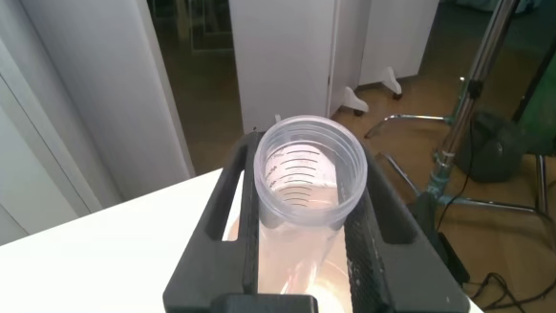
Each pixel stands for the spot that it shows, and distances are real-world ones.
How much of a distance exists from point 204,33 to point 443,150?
77.43 inches

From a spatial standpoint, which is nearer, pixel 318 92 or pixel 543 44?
pixel 318 92

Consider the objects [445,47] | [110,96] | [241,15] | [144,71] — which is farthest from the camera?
[445,47]

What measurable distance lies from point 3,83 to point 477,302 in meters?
1.238

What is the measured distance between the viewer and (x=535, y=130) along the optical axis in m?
1.335

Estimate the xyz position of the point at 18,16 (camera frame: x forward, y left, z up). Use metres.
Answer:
(0.647, 0.553, 0.297)

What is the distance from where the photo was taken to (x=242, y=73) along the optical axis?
48.82 inches

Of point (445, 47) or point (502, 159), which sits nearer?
point (502, 159)

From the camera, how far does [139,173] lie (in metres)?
1.020

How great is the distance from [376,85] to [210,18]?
1.229 m

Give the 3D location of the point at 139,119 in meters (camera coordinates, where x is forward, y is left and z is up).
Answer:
(0.863, 0.390, 0.105)

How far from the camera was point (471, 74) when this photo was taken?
73.2 cm

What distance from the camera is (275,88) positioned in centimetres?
132.3

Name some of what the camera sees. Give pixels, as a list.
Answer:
- empty clear tube (310, 169)

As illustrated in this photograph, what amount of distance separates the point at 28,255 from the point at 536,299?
118.2 cm

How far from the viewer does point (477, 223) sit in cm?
107.0

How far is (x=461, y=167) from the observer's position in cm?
124.5

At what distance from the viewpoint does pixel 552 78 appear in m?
1.231
